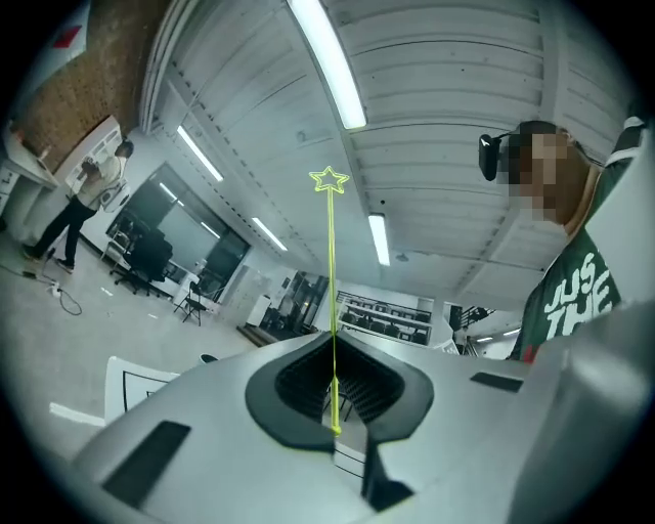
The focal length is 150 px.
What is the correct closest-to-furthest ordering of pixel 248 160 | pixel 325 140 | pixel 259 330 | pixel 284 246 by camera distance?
1. pixel 325 140
2. pixel 248 160
3. pixel 284 246
4. pixel 259 330

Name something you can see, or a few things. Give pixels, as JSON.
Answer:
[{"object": "star stick", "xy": [330, 266]}]

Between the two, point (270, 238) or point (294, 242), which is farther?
point (270, 238)

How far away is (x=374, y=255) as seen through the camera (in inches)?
119.31

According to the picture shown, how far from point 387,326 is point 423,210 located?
97.57 inches

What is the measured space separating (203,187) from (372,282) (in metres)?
5.688

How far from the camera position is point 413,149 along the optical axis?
4.201 ft

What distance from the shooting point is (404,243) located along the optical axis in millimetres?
2568

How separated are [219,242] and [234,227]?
66.7 cm

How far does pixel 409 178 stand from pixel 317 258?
3.463 metres

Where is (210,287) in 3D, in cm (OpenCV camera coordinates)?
(-368.8, 89.2, 408.7)

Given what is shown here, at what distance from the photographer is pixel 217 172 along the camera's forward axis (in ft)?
7.088

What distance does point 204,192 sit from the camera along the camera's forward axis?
3.455 meters

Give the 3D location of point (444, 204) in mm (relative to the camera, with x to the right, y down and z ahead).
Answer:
(1450, -683, 1626)

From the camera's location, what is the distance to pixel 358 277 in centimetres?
470.3

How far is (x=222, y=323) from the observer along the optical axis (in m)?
3.649

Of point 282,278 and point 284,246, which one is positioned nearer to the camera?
point 284,246

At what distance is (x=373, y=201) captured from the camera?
2087 millimetres
